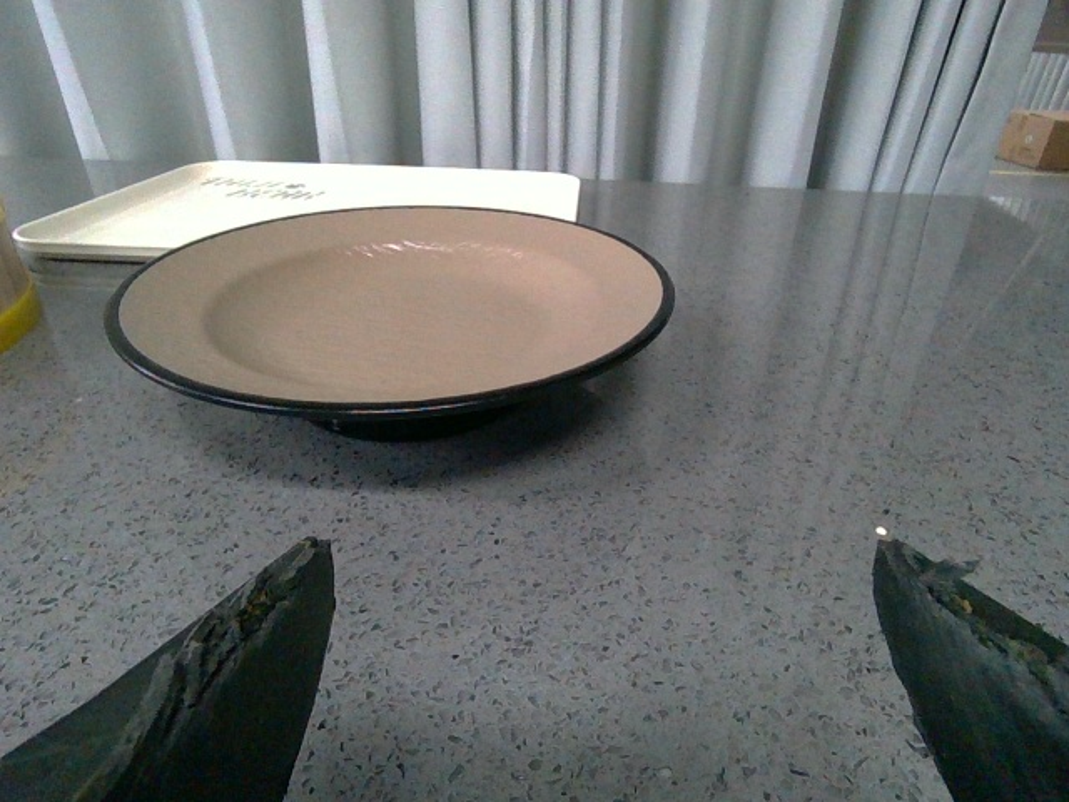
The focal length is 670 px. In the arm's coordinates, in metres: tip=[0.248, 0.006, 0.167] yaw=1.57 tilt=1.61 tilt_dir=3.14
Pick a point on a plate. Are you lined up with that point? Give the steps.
Plate: at (351, 318)
Spot straight below the gripper: below the image
Offset right in the image ≈ -0.095 m
Offset up in the image ≈ 0.216 m
Image right, in the arm's axes = (cos(yaw), sin(yaw)) = (cos(1.57), sin(1.57)) = (0.001, 1.000)
Image up, in the arm's axes = (-sin(yaw), cos(yaw)) = (-1.000, 0.001)
Move = offset right × image right + offset up × image up = -0.095 × (0.001, 1.000) + 0.216 × (-1.000, 0.001) = (-0.216, -0.095) m
New position = tip + move = (0.248, 0.006) + (-0.216, -0.095) = (0.032, -0.089) m
Length of the move = √((-0.216)² + (-0.095)²) = 0.236 m
Lined up (within 0.02 m)? 0.236 ≥ 0.02, so no
